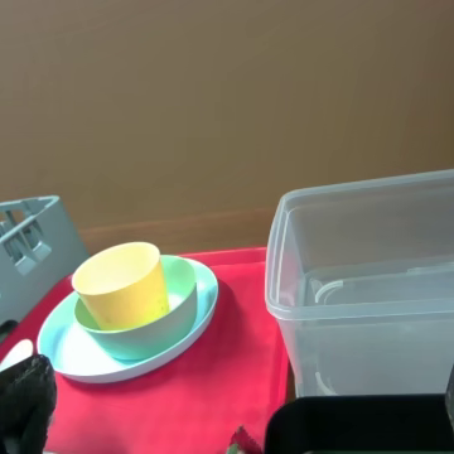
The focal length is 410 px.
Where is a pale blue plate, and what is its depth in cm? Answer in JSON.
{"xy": [82, 361], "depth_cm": 37.7}
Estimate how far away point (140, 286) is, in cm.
32.6
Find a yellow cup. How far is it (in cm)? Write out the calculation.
Position in the image: (119, 279)
Edge pixels: (82, 301), (163, 274)
Apparent span = √((163 − 82)² + (301 − 274)²) = 85 px
Physical span ≈ 6.8 cm
Distance = focal length × physical span / apparent span = 410 × 6.8 / 85 = 32.8 cm
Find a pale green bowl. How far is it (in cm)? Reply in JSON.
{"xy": [144, 341], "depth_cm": 34.6}
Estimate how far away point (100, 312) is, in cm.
33.6
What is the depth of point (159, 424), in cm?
30.6
